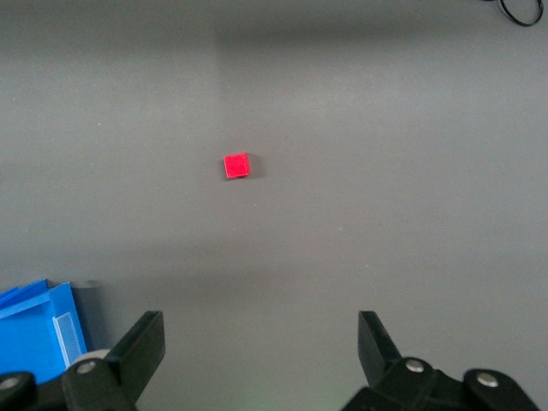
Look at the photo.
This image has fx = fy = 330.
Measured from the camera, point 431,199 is 586 millimetres away.
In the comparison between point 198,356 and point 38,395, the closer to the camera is point 38,395.
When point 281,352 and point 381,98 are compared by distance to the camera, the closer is point 381,98.
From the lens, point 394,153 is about 571 millimetres away.
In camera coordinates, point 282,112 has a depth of 562 millimetres.
